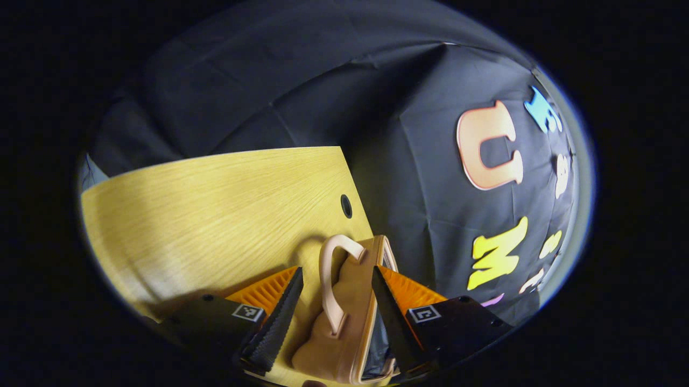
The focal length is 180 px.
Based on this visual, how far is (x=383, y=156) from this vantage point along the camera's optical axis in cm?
42.4

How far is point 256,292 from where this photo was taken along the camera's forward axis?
78 mm

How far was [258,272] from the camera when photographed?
9.9 centimetres

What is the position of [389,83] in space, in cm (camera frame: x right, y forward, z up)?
(11.1, 32.2, 31.2)

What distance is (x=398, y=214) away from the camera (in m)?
0.47

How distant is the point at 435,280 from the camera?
0.50 metres

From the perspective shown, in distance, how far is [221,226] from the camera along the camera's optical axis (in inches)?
3.20

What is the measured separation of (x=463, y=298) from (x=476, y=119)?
1.650 feet

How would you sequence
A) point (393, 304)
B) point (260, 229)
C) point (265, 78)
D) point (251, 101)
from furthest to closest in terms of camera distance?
point (251, 101) > point (265, 78) > point (260, 229) > point (393, 304)

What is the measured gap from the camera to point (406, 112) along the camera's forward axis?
0.36 meters

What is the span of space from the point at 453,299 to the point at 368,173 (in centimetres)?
41.1

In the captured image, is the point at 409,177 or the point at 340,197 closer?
the point at 340,197

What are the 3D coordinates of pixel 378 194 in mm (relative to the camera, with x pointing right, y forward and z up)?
(96, 466, 3)

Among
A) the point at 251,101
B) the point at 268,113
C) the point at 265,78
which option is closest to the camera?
the point at 265,78

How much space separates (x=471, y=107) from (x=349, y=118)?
356 mm

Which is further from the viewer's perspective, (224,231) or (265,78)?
(265,78)

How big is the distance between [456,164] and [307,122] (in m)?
0.42

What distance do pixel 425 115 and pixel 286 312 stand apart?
480 millimetres

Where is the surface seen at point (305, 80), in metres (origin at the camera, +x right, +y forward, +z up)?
(-0.091, 0.309, 0.307)

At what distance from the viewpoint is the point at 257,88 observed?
0.27 metres

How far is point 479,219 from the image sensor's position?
0.41 metres

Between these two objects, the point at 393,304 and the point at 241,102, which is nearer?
the point at 393,304

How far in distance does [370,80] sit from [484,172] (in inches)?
16.64
